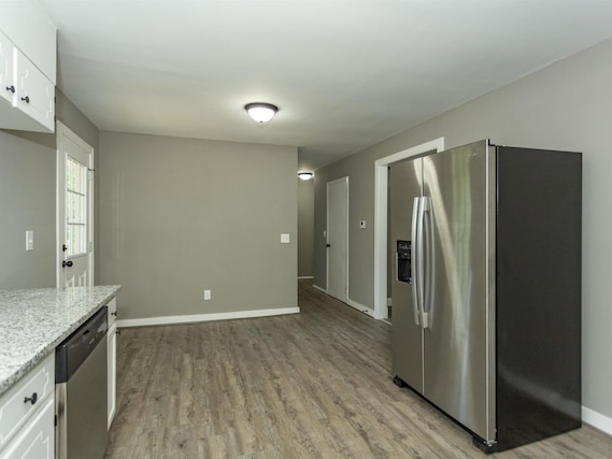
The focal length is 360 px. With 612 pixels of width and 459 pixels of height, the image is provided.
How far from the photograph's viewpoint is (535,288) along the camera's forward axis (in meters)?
2.17

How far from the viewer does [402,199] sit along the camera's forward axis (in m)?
2.78

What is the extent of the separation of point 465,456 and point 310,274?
6.43 meters

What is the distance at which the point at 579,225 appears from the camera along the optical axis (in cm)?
234

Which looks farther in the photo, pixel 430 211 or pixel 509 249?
pixel 430 211

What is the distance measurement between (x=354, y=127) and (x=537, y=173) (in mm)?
2342

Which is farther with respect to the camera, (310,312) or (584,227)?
(310,312)

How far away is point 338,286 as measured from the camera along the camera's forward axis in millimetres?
6200

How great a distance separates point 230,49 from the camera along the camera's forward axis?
7.74 ft

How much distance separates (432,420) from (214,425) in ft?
4.75

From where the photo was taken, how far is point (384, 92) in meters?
3.13

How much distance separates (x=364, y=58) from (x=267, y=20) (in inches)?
30.8

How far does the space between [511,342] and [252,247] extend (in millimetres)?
3524

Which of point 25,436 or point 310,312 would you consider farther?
point 310,312

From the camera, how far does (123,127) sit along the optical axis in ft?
13.8

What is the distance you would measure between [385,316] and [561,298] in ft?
9.54

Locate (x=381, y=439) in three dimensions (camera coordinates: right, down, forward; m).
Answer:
(0.46, 1.28, 2.18)

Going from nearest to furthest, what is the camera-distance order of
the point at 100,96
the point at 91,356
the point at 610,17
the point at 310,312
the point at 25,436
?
the point at 25,436
the point at 91,356
the point at 610,17
the point at 100,96
the point at 310,312

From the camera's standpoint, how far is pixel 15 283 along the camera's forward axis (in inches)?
88.7

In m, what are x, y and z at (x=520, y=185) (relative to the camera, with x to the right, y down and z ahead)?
(1.27, -0.26, 2.12)

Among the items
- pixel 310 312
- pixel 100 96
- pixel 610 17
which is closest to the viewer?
pixel 610 17

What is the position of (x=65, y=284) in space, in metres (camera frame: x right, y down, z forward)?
(-2.11, 0.48, 3.12)

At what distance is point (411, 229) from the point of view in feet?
8.75
